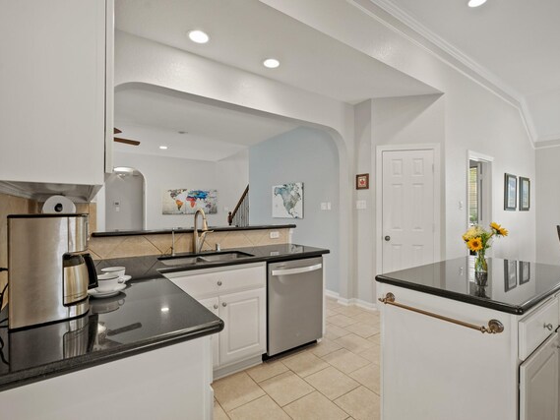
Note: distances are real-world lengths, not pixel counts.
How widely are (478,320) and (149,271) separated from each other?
69.1 inches

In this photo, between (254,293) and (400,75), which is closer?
(254,293)

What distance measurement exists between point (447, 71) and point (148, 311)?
403cm

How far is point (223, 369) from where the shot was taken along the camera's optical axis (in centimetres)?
226

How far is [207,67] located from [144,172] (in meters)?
5.16

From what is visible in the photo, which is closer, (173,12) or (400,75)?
(173,12)

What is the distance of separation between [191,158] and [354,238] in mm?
5419

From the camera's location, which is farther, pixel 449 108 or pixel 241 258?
pixel 449 108

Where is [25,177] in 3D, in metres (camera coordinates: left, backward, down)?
(0.67, -0.79, -0.09)

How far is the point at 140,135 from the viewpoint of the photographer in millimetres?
5582

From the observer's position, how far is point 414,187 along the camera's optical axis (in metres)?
3.63

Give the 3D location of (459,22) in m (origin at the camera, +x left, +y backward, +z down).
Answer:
(-1.79, -2.95, -1.88)

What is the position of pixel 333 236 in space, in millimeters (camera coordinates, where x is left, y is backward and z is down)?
(-801, -4442, 399)

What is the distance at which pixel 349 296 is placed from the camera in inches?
158

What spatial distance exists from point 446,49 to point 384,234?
228cm

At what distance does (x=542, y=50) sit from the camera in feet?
11.4

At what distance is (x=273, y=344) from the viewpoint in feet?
8.02

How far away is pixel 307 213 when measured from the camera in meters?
4.88

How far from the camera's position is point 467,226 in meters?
3.89

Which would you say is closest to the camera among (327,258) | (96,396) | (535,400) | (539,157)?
(96,396)

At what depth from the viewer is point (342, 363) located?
2.45 metres

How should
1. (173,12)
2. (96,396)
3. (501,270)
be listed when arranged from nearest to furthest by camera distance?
(96,396) → (501,270) → (173,12)

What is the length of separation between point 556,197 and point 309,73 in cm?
579
